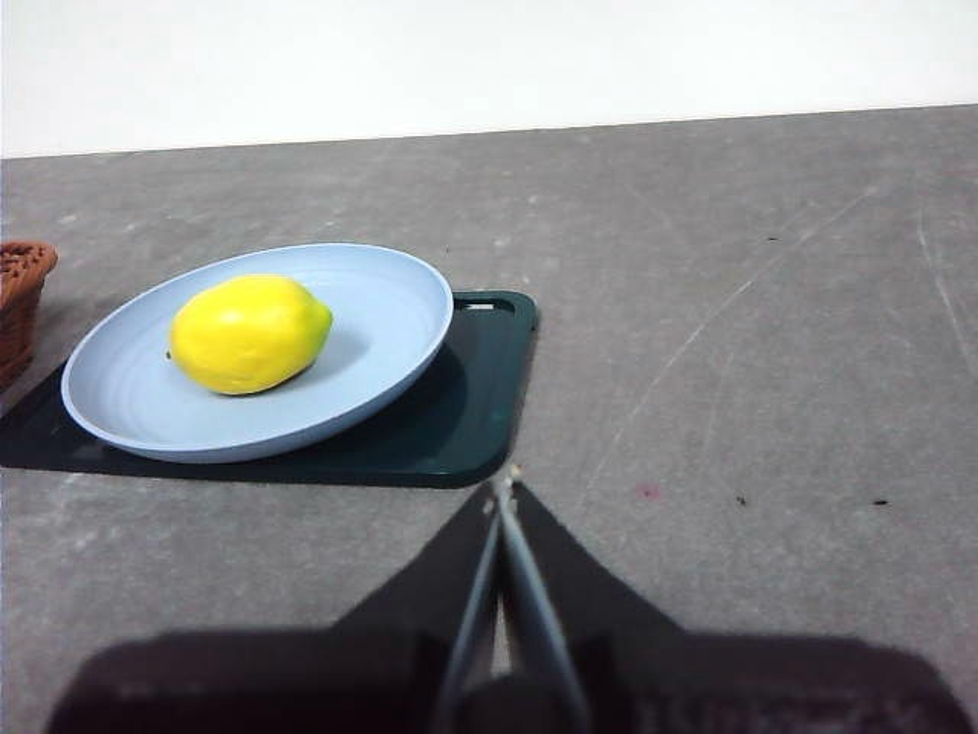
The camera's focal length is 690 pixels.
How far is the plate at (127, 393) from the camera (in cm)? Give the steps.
True size ≈ 18.9 cm
Edge pixels: (67, 409), (452, 299)
Size in the image = √((452 - 67)² + (409 - 299)²) = 400 px
Depth = focal length × true size / size in the image = 690 × 18.9 / 400 = 32.6 cm
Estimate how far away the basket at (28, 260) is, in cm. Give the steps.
True size ≈ 7.7 cm
Edge pixels: (22, 372), (30, 242)
Size in the image = √((30 - 22)² + (372 - 242)²) = 130 px
Depth = focal length × true size / size in the image = 690 × 7.7 / 130 = 40.9 cm
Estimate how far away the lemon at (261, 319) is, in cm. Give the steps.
True size ≈ 6.8 cm
Edge pixels: (198, 383), (298, 283)
Size in the image = √((298 - 198)² + (383 - 283)²) = 141 px
Depth = focal length × true size / size in the image = 690 × 6.8 / 141 = 33.3 cm
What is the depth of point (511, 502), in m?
0.117
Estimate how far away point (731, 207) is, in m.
0.519
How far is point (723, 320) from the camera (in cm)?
38.9
